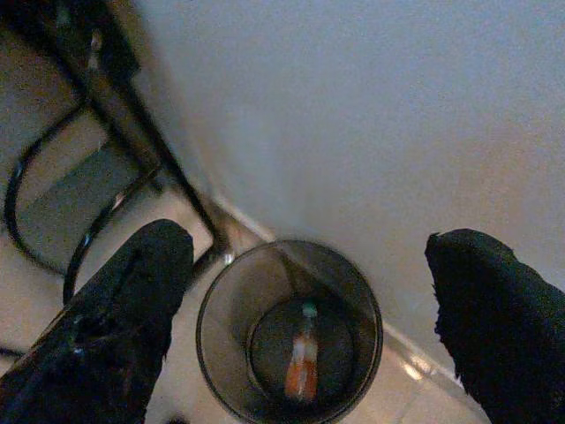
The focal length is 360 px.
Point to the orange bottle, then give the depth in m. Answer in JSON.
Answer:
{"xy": [301, 363], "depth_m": 0.626}

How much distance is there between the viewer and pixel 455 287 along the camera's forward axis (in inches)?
3.43

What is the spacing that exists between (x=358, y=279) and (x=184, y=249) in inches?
16.23

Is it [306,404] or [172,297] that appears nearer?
[172,297]

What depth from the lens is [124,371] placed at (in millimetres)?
63

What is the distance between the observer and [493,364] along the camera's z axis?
7.2cm

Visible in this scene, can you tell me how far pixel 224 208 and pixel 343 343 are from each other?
344 mm

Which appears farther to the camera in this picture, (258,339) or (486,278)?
(258,339)

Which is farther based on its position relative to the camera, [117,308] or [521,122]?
[521,122]

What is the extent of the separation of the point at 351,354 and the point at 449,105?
0.518 meters

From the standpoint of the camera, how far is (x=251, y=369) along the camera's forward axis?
640mm

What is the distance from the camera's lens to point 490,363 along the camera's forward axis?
7.3cm

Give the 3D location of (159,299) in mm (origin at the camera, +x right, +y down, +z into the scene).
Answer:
(-26, 19, 75)

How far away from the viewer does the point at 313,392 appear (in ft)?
1.966

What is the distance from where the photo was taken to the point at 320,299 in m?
0.666

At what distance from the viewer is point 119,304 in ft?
0.214

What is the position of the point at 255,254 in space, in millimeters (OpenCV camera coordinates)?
(-42, 72, 553)

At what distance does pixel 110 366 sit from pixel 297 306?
64.5cm

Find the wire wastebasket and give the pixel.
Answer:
(213, 339)
